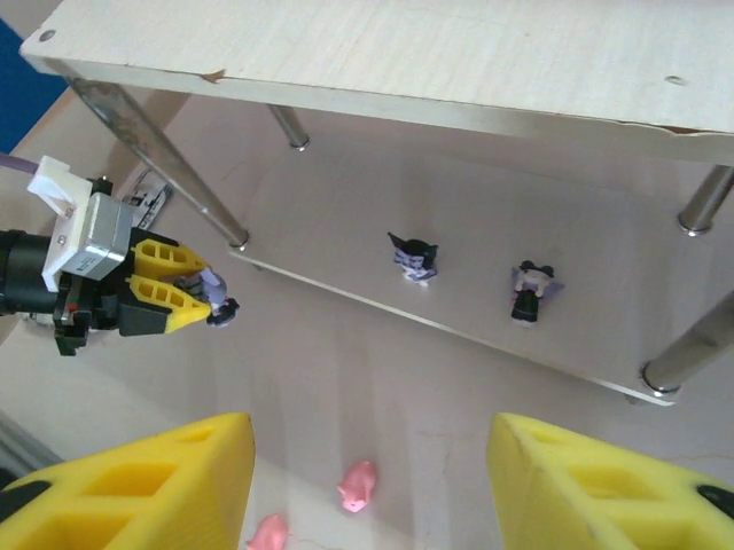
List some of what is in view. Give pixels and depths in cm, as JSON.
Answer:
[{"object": "pink pig", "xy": [359, 482], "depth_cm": 43.7}]

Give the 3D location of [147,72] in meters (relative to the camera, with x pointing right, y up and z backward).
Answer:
(-0.131, 0.122, -0.269)

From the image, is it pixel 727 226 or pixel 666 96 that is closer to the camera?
pixel 666 96

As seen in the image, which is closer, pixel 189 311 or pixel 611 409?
pixel 189 311

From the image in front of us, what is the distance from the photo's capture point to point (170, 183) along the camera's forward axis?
1.485 ft

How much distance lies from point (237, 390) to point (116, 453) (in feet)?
1.62

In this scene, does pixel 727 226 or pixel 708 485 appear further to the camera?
pixel 727 226

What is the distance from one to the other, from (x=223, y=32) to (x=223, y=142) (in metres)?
0.52

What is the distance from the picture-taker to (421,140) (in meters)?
0.64

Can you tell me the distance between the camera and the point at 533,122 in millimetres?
184

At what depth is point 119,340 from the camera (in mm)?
622

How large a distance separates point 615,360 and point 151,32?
1.427 feet

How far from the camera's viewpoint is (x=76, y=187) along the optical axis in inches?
10.71

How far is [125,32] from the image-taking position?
294 mm

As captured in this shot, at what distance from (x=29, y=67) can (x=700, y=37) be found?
31.87 inches

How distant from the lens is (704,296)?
395mm

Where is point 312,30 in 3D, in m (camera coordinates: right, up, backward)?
(-0.028, 0.132, -0.242)

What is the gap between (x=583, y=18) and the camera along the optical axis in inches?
7.69
